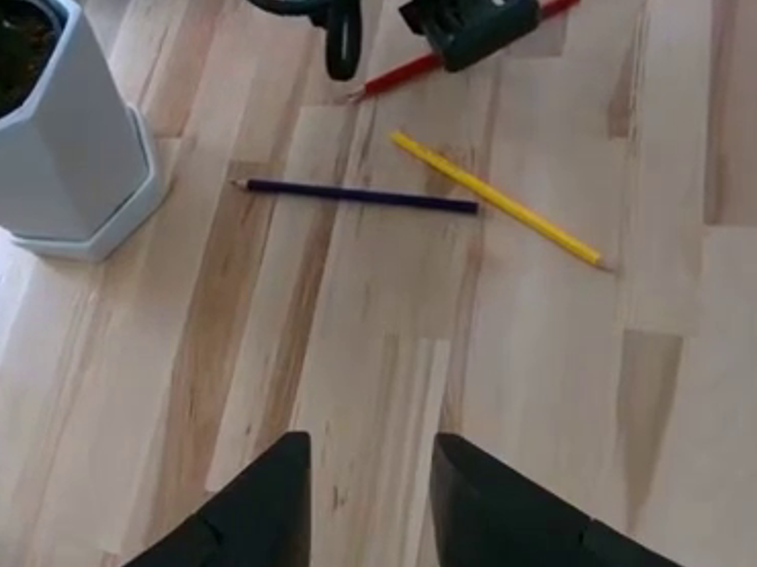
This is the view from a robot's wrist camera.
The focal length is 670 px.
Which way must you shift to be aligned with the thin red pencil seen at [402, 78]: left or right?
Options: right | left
right
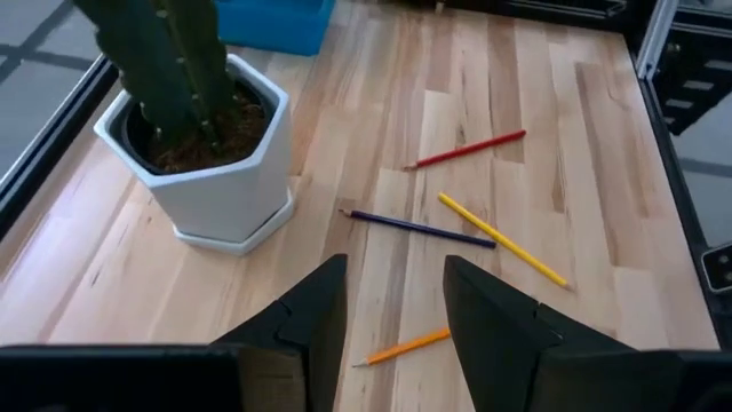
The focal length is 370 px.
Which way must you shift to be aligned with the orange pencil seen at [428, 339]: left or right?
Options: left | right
right
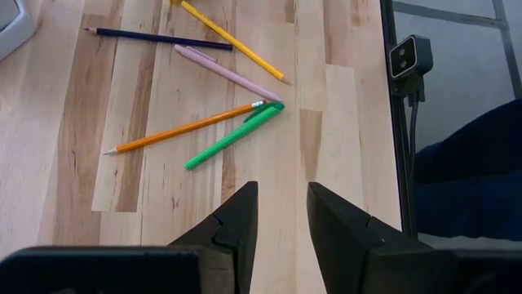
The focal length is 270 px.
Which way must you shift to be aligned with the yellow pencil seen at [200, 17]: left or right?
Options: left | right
left
